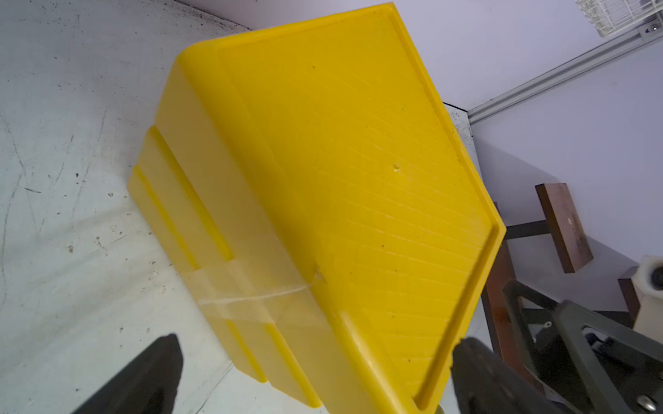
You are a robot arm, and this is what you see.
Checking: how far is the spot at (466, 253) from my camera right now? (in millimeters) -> 225 millimeters
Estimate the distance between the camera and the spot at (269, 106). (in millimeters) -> 142 millimeters
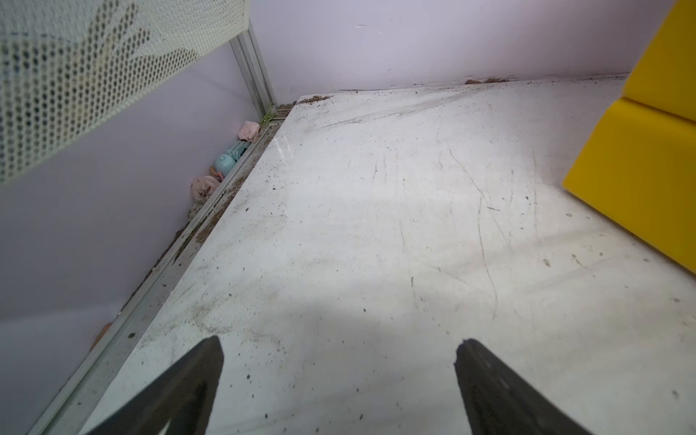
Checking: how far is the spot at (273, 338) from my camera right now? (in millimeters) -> 176 millimeters
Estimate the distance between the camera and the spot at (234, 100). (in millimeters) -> 408 millimeters
